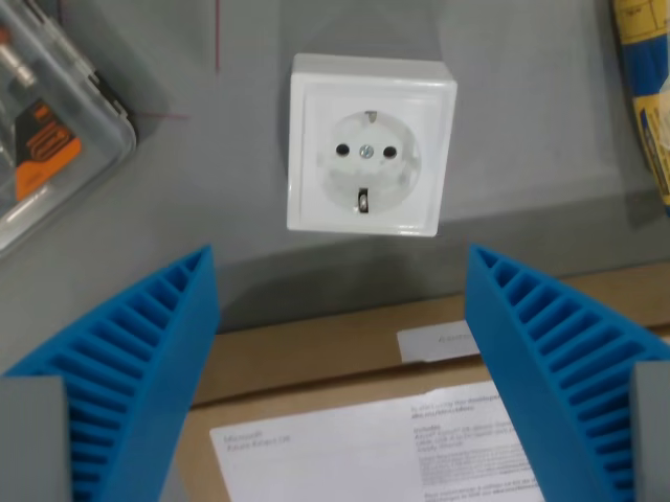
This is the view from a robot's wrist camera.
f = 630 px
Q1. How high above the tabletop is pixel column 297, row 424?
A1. 6.2 cm

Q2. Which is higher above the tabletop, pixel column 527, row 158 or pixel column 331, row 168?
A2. Pixel column 331, row 168

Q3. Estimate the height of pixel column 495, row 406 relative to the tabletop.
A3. 6.2 cm

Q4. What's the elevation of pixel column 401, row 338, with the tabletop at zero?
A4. 3.8 cm

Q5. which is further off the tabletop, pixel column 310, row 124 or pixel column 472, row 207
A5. Pixel column 310, row 124

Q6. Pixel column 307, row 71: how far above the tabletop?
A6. 4.1 cm

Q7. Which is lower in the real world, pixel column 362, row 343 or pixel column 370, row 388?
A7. Pixel column 362, row 343

